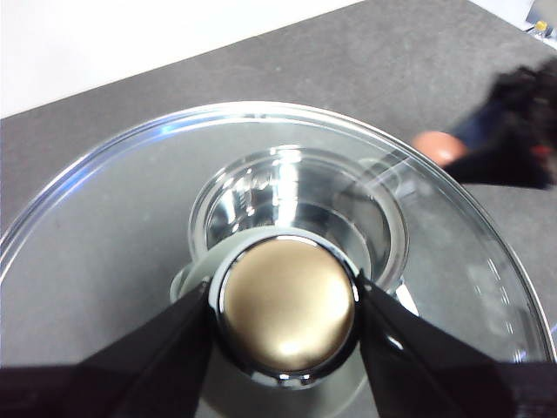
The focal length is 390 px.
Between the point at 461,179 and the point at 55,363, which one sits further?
the point at 55,363

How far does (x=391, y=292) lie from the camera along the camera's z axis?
0.189 metres

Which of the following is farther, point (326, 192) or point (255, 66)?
point (255, 66)

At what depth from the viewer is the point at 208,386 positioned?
0.386ft

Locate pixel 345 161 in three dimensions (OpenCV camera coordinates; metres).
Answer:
(0.029, -0.023, 0.191)

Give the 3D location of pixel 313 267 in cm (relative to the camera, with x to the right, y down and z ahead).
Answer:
(0.8, 1.6, 11.0)

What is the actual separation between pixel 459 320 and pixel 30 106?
2.532 ft

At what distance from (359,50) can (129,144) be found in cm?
80.0

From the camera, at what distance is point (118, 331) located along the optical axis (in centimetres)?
48.4

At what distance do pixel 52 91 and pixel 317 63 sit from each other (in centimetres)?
50.8

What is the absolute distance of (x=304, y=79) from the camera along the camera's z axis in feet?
2.629

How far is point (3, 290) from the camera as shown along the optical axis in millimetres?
160

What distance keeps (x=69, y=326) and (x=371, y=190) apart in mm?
441

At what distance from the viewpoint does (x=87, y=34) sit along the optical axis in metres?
0.670

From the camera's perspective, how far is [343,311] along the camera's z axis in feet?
0.351

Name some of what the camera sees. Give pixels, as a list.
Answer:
- lid (113, 236)

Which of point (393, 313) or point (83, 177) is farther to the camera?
point (83, 177)

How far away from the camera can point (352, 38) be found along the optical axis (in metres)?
0.895
